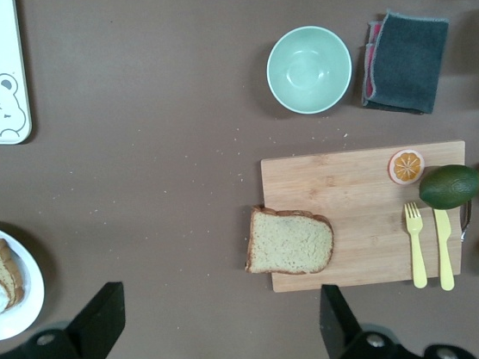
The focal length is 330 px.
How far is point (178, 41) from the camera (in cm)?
52.0
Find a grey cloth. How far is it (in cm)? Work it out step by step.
Position in the image: (407, 62)
Opposite edges: (397, 110), (409, 16)
Apparent size = sqrt((409 - 397)^2 + (110 - 16)^2) = 95 px
Physical size: about 14.1 cm
Distance from the camera = focal length * physical size / apparent size = 330 * 14.1 / 95 = 49.0 cm
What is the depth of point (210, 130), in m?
0.548
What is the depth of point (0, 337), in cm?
60.3
